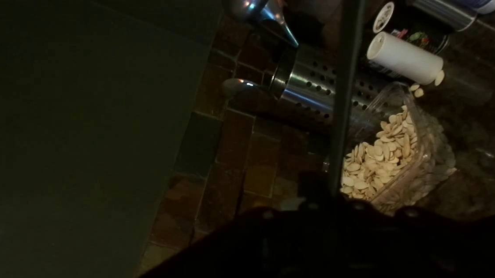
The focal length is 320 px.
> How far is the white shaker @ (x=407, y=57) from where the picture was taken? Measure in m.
0.421 m.
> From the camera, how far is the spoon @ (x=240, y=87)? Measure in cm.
44.4 cm.
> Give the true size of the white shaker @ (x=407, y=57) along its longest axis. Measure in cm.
9.8 cm.
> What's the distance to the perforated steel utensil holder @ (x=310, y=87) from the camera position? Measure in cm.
45.0 cm.
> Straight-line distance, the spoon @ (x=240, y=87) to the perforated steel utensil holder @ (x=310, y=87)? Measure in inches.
3.9 in.
